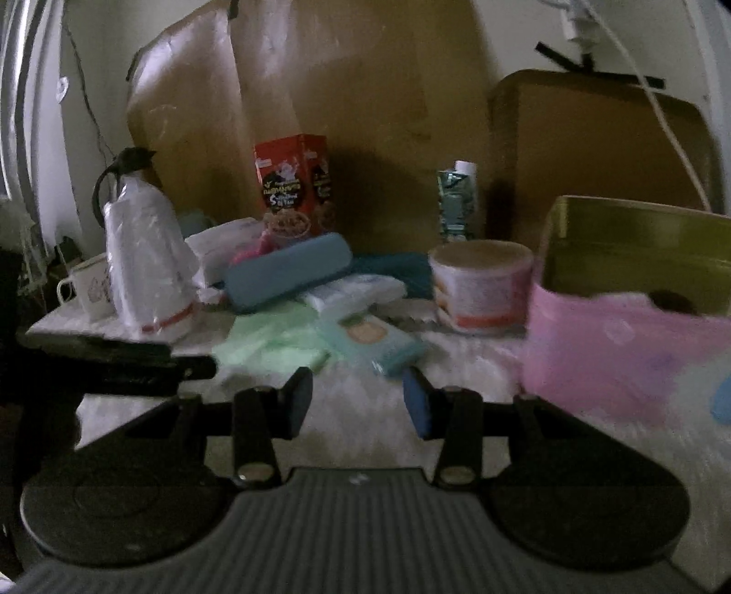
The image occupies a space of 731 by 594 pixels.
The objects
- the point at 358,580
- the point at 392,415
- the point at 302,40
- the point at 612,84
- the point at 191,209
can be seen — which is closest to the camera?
the point at 358,580

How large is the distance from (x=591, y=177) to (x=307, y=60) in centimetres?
42.9

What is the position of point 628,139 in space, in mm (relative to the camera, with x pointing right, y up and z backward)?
(318, 194, -283)

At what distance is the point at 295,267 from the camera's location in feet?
1.094

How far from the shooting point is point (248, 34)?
0.415 metres

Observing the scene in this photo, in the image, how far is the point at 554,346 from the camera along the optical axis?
13.7 centimetres

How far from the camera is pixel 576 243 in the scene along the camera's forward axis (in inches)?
12.35

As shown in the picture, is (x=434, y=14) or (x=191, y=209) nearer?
(x=434, y=14)

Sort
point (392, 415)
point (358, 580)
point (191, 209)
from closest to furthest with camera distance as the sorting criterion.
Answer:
point (358, 580), point (392, 415), point (191, 209)

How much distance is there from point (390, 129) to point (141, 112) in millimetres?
585

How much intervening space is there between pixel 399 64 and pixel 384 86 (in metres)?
0.040

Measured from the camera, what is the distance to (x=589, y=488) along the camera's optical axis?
0.145 feet

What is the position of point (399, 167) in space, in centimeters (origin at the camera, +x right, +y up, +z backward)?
(4.5, 18.0, -43.7)

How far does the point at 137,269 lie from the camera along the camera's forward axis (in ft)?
0.860

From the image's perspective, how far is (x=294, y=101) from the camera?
0.447 meters

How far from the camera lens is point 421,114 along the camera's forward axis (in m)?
0.398

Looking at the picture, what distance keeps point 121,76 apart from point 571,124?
0.922 meters

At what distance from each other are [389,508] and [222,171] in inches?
24.06

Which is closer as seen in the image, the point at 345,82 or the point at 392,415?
the point at 392,415

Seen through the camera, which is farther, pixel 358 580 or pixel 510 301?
pixel 510 301

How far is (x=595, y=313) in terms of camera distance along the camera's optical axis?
122 mm

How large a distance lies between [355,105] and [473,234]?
243mm

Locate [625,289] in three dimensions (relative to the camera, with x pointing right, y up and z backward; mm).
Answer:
(273, 10, -278)
